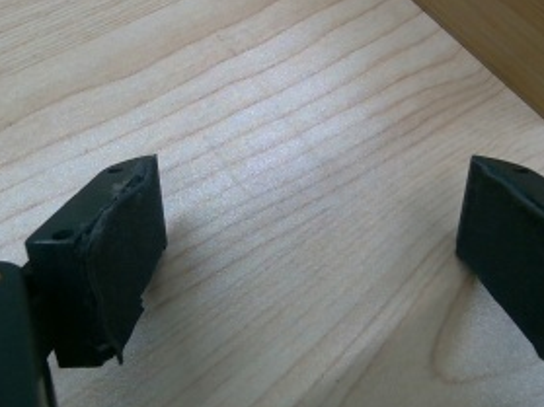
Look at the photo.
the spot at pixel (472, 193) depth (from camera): 87 millimetres.
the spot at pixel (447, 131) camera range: 115 millimetres.
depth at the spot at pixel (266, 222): 105 millimetres.
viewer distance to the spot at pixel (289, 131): 115 millimetres.
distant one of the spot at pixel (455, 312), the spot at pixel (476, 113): The spot at pixel (476, 113).
